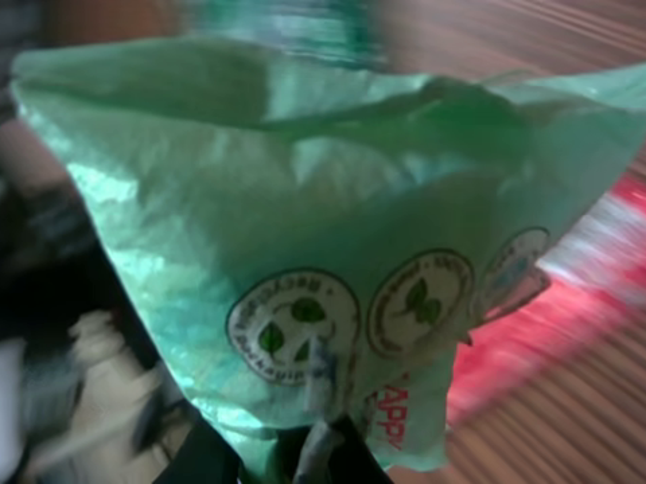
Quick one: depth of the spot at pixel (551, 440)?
The depth is 18.8 centimetres.
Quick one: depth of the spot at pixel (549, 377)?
The depth is 18.4 centimetres.
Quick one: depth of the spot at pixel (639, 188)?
The depth is 15.3 centimetres.
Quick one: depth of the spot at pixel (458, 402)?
The depth is 20.1 centimetres.
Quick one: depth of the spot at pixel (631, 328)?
The depth is 16.3 centimetres.
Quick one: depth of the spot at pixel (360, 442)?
The depth is 6.6 centimetres.
